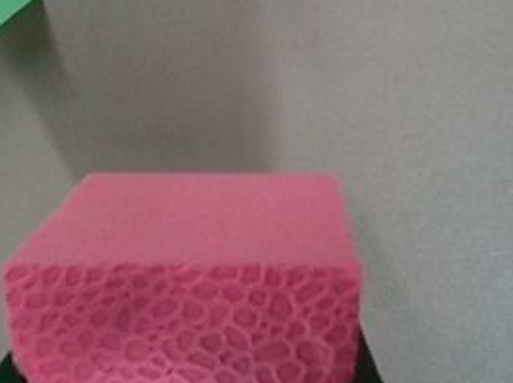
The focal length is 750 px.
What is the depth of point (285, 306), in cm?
12.6
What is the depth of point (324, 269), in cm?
12.5
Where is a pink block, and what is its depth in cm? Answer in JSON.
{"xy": [182, 304], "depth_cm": 12.6}
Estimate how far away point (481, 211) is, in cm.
23.5
